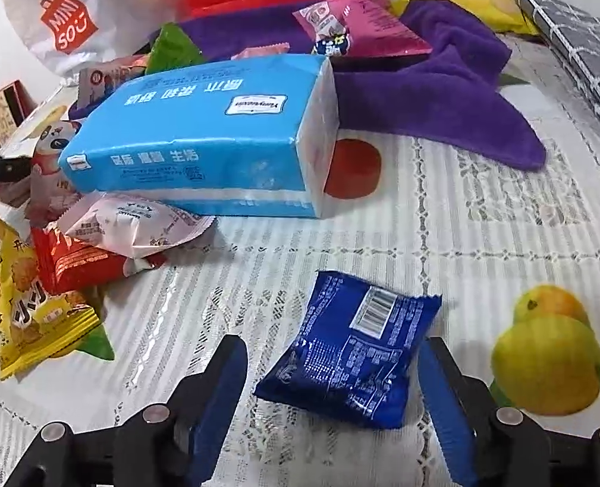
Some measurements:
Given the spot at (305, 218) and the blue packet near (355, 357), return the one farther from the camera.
spot at (305, 218)
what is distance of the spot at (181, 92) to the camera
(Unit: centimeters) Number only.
18.1
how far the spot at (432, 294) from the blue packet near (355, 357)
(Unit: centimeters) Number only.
5.1
